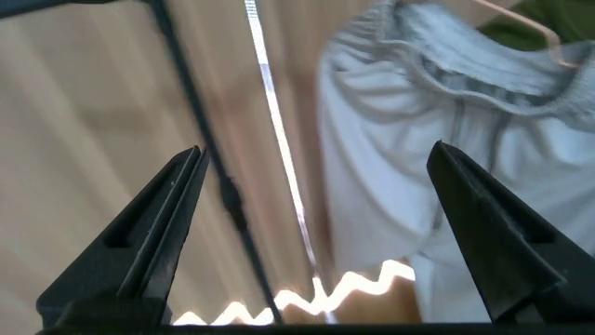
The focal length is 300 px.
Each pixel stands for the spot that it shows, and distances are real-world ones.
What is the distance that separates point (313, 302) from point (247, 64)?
3.114 ft

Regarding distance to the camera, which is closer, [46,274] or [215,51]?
[215,51]

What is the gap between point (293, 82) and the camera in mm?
704

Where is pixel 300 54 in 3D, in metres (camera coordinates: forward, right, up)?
(0.667, 0.013, 0.252)

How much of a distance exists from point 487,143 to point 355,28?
23.8 centimetres

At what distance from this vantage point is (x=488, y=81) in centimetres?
34.7

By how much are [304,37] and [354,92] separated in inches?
9.77

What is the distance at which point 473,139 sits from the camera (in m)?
0.386

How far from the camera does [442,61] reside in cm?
37.9

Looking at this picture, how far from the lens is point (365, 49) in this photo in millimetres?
443

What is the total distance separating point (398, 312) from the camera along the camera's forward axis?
1081mm

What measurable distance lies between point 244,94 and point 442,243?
533 mm

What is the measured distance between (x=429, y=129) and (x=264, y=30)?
0.403 metres

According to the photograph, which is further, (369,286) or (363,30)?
(369,286)

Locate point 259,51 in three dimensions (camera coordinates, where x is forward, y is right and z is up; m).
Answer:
(0.661, -0.076, 0.256)

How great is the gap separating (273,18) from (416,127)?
376 mm

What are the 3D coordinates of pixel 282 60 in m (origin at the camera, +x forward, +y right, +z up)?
(0.676, -0.028, 0.241)

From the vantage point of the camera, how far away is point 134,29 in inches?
24.39

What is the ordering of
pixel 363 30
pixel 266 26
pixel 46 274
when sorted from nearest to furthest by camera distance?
pixel 363 30 → pixel 266 26 → pixel 46 274

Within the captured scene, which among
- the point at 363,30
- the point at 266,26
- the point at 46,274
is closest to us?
the point at 363,30

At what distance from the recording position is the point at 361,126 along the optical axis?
0.503m

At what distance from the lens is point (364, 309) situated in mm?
1138
